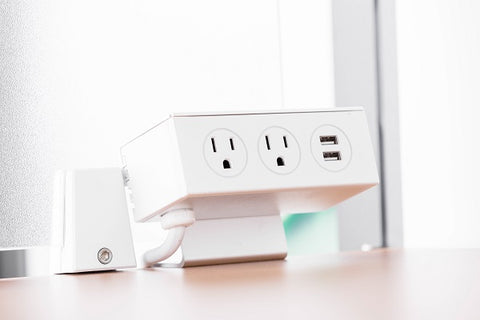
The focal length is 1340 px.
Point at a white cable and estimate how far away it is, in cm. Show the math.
Pixel: (172, 237)
Endpoints: (149, 266), (188, 209)
Size in pixels = √((188 − 149)² + (266 − 209)²) = 69 px
True size ≈ 4.8 cm
Distance = focal length × true size ÷ size in pixels = 1340 × 4.8 ÷ 69 = 93.2 cm
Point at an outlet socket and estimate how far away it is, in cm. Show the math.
Pixel: (279, 150)
Endpoints: (267, 128), (290, 172)
Size in pixels = √((290 − 267)² + (172 − 128)²) = 50 px
True size ≈ 3.4 cm
Distance = focal length × true size ÷ size in pixels = 1340 × 3.4 ÷ 50 = 91.1 cm
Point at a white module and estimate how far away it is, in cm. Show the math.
Pixel: (248, 174)
Endpoints: (132, 194), (372, 154)
Size in pixels = √((372 − 132)² + (194 − 154)²) = 243 px
True size ≈ 16.9 cm
Distance = focal length × true size ÷ size in pixels = 1340 × 16.9 ÷ 243 = 93.2 cm
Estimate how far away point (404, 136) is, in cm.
137.0
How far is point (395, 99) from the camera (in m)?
1.386
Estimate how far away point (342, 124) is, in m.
0.956
